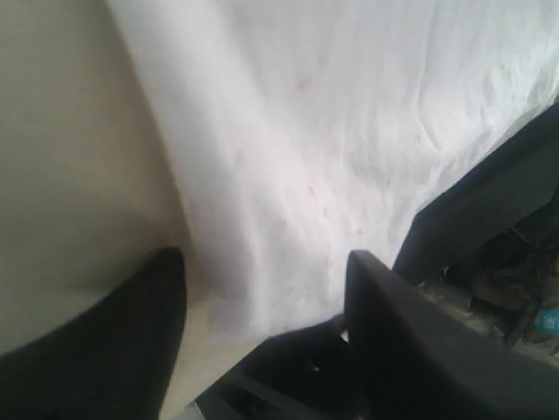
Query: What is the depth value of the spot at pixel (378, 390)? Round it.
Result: That's 10 centimetres.
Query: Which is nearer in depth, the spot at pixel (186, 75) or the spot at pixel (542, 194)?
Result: The closer one is the spot at pixel (186, 75).
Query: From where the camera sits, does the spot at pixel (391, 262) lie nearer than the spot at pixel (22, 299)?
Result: No.
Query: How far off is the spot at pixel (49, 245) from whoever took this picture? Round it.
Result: About 10 centimetres from the camera.
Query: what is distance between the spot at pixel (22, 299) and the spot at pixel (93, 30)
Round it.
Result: About 6 centimetres, straight-line.
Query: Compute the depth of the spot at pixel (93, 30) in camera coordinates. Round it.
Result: 8 centimetres, roughly.
